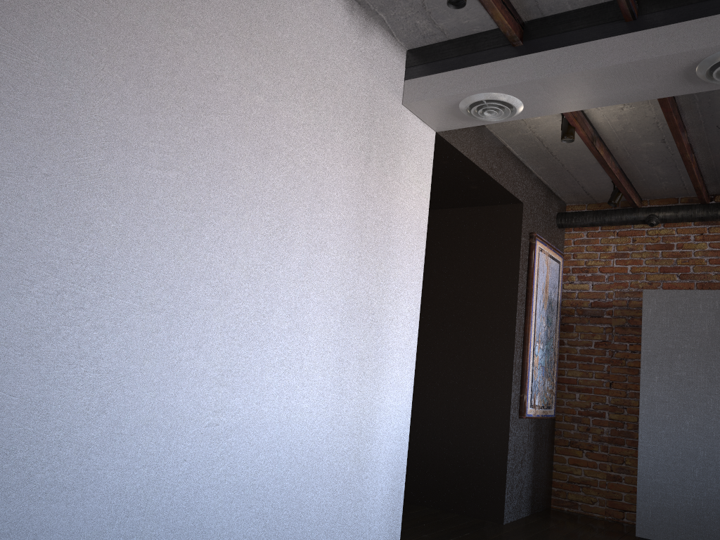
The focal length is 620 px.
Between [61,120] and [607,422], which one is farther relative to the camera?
[607,422]

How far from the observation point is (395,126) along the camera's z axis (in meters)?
3.31

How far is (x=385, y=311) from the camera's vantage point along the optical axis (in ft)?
10.5

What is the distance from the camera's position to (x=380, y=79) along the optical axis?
318 cm

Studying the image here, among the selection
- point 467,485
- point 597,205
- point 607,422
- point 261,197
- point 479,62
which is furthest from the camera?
point 597,205

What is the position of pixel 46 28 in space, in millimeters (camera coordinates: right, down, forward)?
(-881, -689, 1749)

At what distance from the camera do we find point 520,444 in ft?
15.8

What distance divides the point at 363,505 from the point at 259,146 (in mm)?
1778

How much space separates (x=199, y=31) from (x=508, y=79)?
153 cm

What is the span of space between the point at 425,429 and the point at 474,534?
1.02m

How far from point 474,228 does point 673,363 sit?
178 centimetres

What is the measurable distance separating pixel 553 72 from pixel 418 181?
3.05ft

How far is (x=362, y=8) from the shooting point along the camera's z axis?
10.0 ft

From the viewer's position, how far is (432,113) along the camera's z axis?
3434 mm

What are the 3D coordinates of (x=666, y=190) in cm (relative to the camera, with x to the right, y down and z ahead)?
(255, -70, 519)

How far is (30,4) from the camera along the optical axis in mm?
1713

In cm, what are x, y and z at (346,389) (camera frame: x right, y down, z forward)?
(-6, 54, 293)

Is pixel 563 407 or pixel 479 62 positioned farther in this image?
pixel 563 407

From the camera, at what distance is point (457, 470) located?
4790 mm

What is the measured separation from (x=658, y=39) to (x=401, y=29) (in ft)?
4.01

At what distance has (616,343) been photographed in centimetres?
537

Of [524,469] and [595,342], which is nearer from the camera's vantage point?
[524,469]

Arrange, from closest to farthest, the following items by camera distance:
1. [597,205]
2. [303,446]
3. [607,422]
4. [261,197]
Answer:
[261,197]
[303,446]
[607,422]
[597,205]
